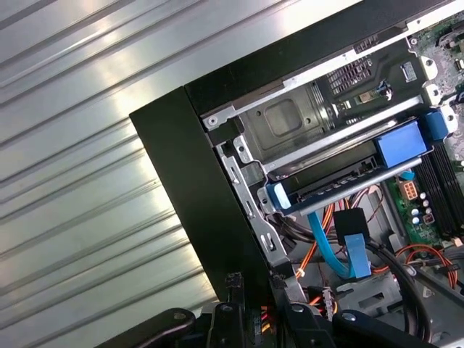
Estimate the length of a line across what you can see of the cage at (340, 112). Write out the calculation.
True span ≈ 12.4 cm
Edges: (234, 149), (424, 84)
Span in pixels = √((424 − 234)² + (149 − 84)²) = 201 px
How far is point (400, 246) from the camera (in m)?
0.332
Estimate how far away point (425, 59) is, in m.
0.170
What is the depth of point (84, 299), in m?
0.357
